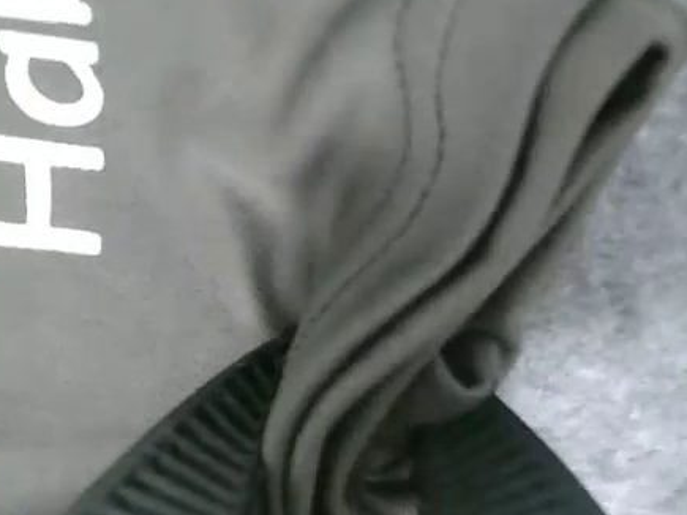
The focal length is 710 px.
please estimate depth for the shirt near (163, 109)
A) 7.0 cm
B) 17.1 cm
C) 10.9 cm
C) 10.9 cm
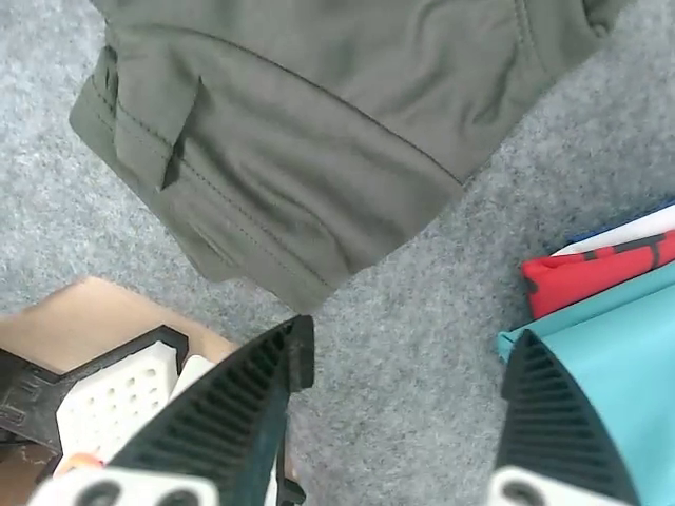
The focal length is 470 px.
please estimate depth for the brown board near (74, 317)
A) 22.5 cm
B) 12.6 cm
A) 22.5 cm
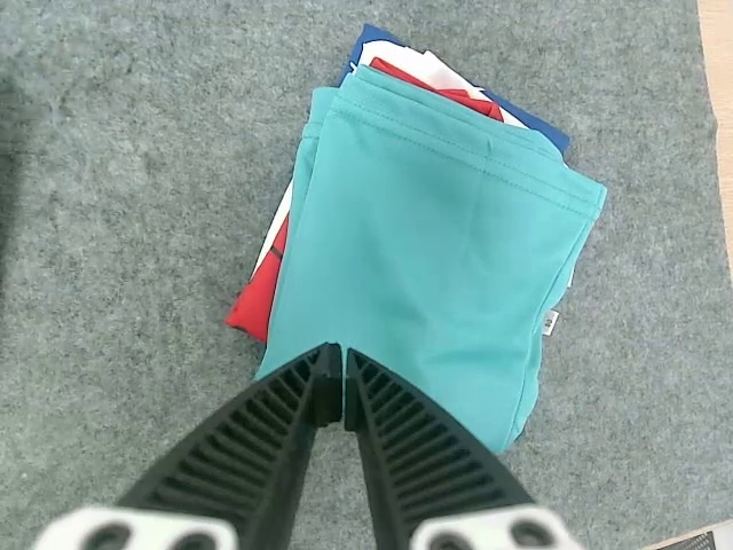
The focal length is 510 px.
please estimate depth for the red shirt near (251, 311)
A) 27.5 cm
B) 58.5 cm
A) 27.5 cm
